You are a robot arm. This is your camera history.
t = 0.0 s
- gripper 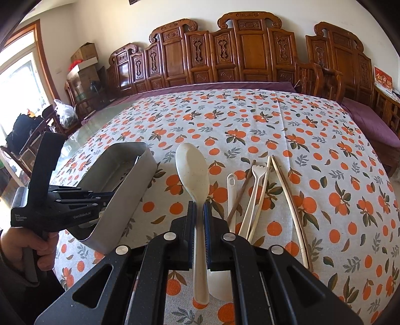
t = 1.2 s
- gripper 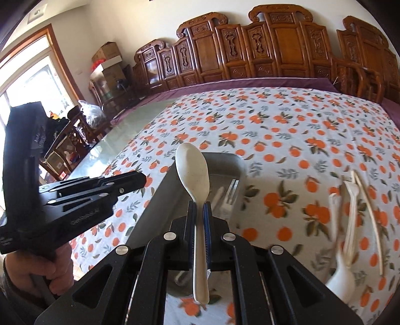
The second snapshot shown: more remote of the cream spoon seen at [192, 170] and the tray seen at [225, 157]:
tray
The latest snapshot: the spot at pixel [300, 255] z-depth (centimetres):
14.2
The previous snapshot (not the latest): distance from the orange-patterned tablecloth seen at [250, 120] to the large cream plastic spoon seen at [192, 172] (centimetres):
30.1
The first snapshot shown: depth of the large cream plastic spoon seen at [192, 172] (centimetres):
13.2
